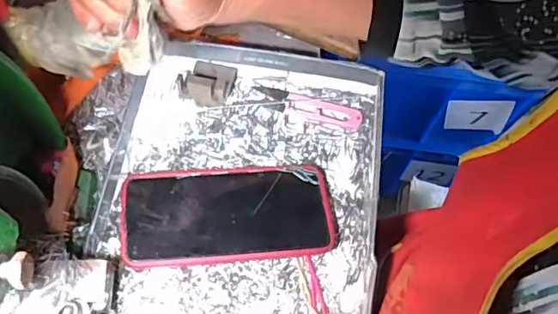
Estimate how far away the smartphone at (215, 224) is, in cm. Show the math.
Edge pixels: (120, 222), (332, 207)
Real span parallel to the image plane ≈ 16.7 cm
Apparent span = √((332 − 120)² + (222 − 207)²) = 213 px
Focal length ≈ 530 px
Distance from the camera = focal length × real span ÷ apparent span = 530 × 16.7 ÷ 213 = 41.6 cm
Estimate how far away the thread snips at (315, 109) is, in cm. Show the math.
Edge pixels: (254, 88), (363, 117)
Real span parallel to the image plane ≈ 10.3 cm
Apparent span = √((363 − 254)² + (117 − 88)²) = 113 px
Distance from the camera = focal length × real span ÷ apparent span = 530 × 10.3 ÷ 113 = 48.3 cm
